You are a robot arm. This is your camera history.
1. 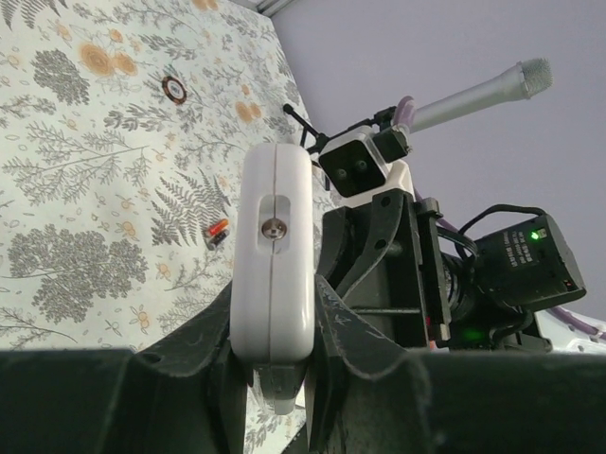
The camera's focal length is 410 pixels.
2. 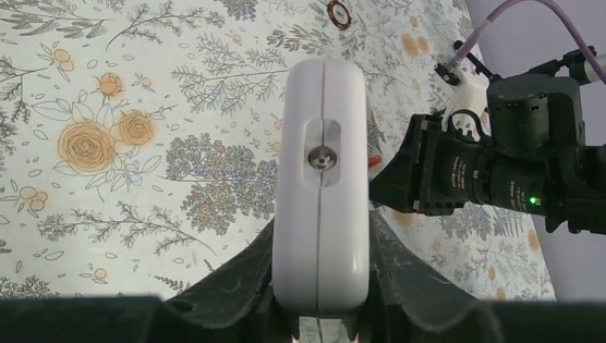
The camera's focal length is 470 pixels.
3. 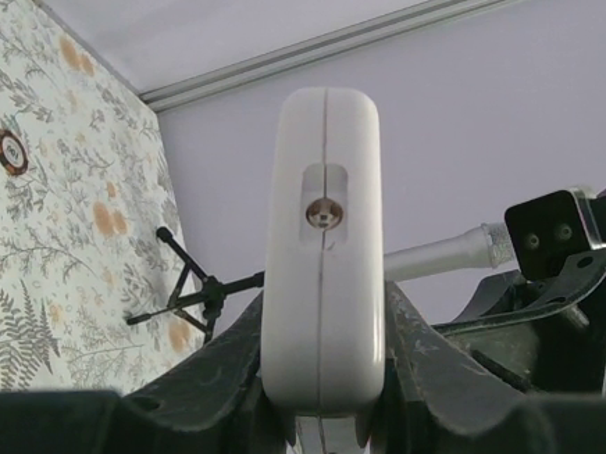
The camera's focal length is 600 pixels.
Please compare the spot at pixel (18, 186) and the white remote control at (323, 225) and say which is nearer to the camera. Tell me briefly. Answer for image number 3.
The white remote control at (323, 225), I think.
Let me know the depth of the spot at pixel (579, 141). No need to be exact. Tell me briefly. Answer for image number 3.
84 cm from the camera.
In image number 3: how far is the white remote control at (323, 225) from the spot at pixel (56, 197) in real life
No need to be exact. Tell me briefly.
approx 53 cm
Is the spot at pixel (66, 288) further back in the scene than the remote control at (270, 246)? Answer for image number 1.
Yes
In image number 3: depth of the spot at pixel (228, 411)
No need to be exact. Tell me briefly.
Roughly 7 cm from the viewpoint.
